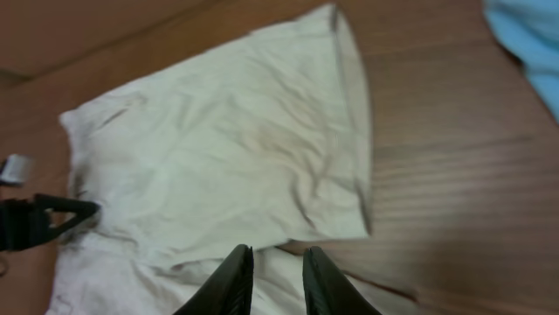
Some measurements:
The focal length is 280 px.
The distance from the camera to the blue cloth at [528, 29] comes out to 218 mm.
